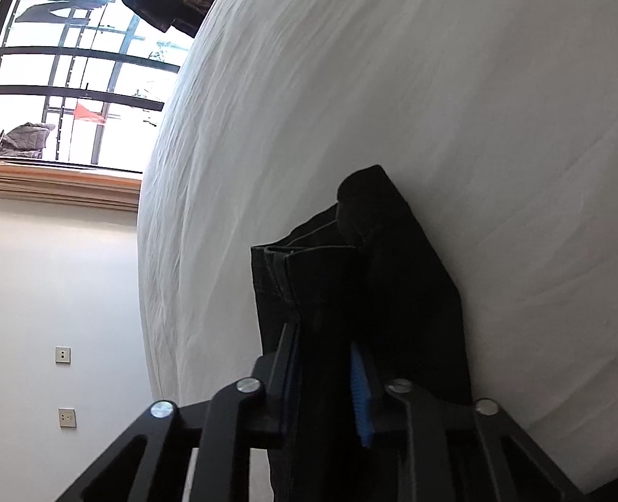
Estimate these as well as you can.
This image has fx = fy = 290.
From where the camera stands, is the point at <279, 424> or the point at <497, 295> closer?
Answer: The point at <279, 424> is closest.
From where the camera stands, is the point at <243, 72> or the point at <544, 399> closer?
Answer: The point at <544, 399> is closest.
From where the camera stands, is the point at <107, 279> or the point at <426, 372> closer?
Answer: The point at <426, 372> is closest.
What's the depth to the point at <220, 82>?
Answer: 386 mm, roughly.
